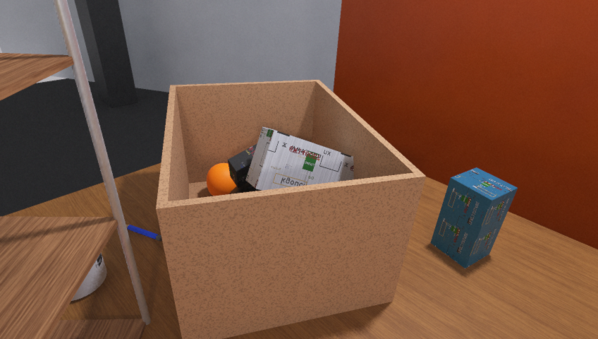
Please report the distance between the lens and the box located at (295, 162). Roughly 545 mm.
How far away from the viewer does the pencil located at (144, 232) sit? Roughly 619 mm.
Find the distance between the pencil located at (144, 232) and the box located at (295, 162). Roughly 302 mm.
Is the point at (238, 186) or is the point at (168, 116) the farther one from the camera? The point at (238, 186).
